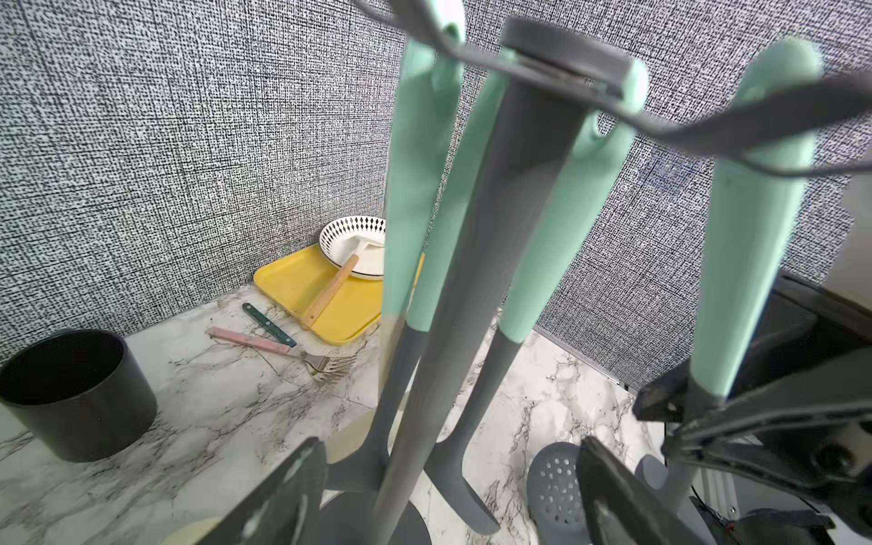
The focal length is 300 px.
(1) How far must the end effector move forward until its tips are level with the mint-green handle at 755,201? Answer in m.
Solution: 0.009 metres.
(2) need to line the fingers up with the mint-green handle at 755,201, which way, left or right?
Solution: Right.
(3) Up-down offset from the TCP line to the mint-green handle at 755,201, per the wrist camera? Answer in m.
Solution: 0.071 metres up.
